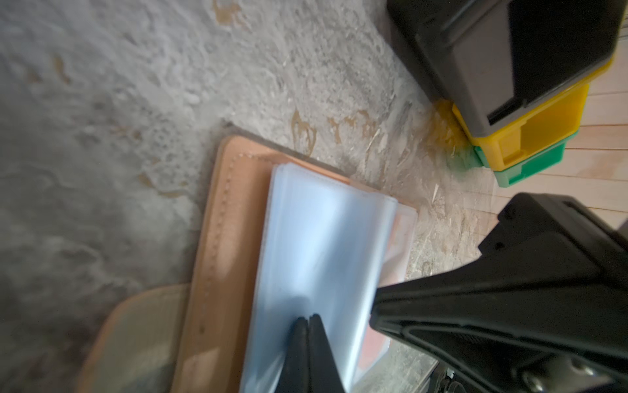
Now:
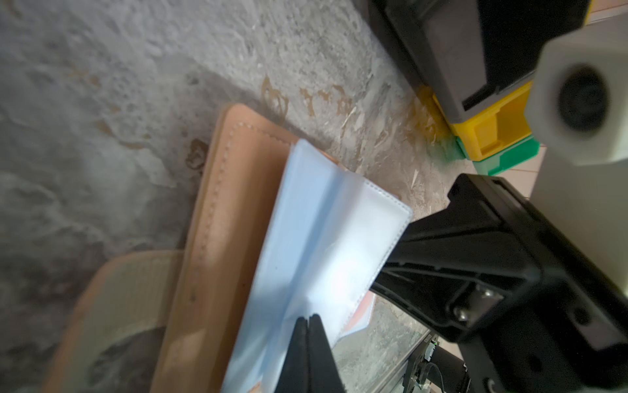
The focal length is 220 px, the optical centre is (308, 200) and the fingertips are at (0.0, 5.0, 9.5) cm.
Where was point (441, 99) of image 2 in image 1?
[465, 114]
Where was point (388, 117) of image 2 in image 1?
[410, 134]
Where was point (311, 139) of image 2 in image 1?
[336, 166]
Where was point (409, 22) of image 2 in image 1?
[439, 47]
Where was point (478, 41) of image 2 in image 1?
[508, 58]
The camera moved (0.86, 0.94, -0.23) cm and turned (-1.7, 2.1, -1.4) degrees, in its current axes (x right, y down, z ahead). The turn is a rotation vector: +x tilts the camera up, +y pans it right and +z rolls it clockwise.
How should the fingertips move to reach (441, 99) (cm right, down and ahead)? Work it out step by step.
Match in image 1: (465, 114)
Lens distortion: small
Corrected for the turn = (465, 114) rotated by (1.7, -2.1, 1.4) degrees = (457, 112)
Shift in x = 457 − 441 = 16 px
Pixels from centre = 457 − 308 = 149 px
Depth = (focal length × move right − pixels from centre × move ahead) ÷ shift = (220 × 0.86 − 149 × (-0.23)) ÷ 16 = (189.2 − (-34.27)) ÷ 16 = 223.47 ÷ 16 = 14.0 cm
Right of the camera ≈ 8.6 cm
Down from the camera ≈ -6.0 cm
Offset = (right, down, depth) − fingertips = (8.6, -6.0, 14.0) − (0.0, 5.0, 9.5) = (8.6, -11.0, 4.5) cm
If I closed now, would that point be between the fingertips? no
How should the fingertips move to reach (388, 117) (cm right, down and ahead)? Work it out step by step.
Match in image 1: (410, 134)
Lens distortion: small
Corrected for the turn = (410, 134) rotated by (1.7, -2.1, 1.4) degrees = (403, 130)
Shift in x = 403 − 388 = 15 px
Pixels from centre = 403 − 308 = 95 px
Depth = (focal length × move right − pixels from centre × move ahead) ÷ shift = (220 × 0.86 − 95 × (-0.23)) ÷ 15 = (189.2 − (-21.85)) ÷ 15 = 211.05 ÷ 15 = 14.1 cm
Right of the camera ≈ 5.2 cm
Down from the camera ≈ -5.0 cm
Offset = (right, down, depth) − fingertips = (5.2, -5.0, 14.1) − (0.0, 5.0, 9.5) = (5.2, -10.0, 4.6) cm
If I closed now, would that point be between the fingertips? no
